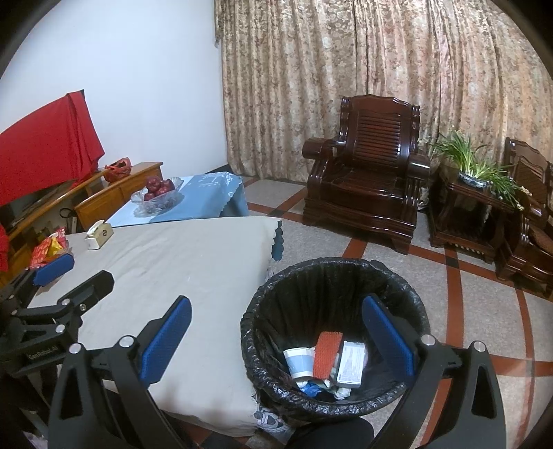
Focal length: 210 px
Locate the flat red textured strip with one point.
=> (x=327, y=356)
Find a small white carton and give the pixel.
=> (x=350, y=363)
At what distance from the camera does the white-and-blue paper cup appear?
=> 426 mm
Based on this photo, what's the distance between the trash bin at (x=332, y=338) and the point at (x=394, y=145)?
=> 1615 mm
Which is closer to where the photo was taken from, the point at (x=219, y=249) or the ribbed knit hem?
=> not in frame
